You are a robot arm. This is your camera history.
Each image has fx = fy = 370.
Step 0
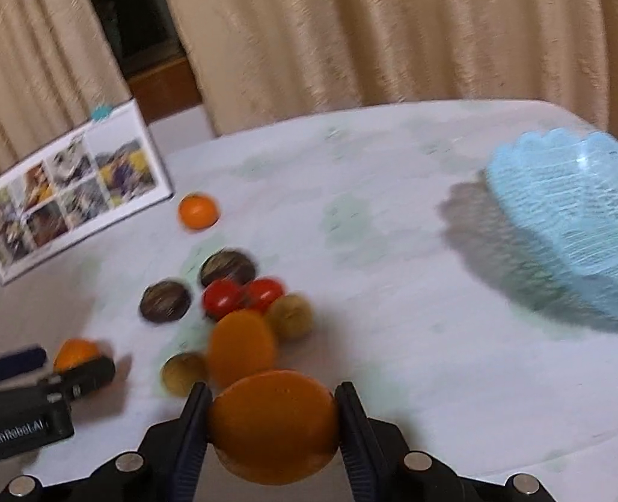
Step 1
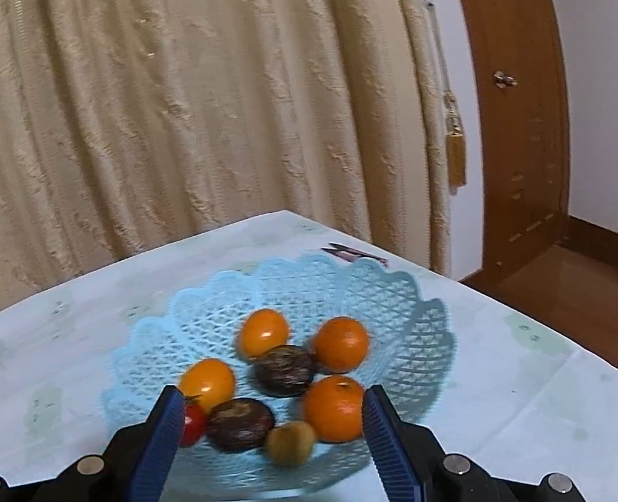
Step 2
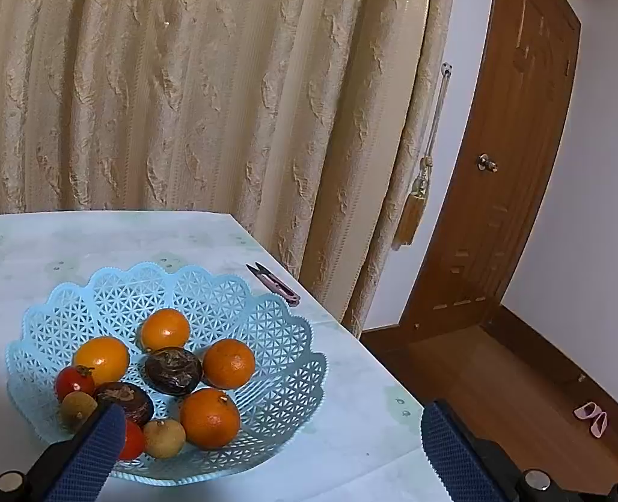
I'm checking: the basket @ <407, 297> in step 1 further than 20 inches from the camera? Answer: no
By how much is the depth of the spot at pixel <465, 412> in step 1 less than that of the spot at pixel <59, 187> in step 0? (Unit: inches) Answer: 8.1
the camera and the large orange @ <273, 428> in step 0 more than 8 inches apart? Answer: no
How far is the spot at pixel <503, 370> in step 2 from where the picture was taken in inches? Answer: 70.2
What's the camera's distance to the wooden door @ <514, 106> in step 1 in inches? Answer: 53.6
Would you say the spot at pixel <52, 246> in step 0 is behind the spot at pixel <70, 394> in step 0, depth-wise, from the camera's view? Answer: yes
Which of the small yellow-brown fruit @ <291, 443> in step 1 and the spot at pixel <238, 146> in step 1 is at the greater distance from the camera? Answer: spot at pixel <238, 146> in step 1
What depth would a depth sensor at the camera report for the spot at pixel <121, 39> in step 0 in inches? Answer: 30.5
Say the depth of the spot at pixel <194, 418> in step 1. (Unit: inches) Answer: 7.2
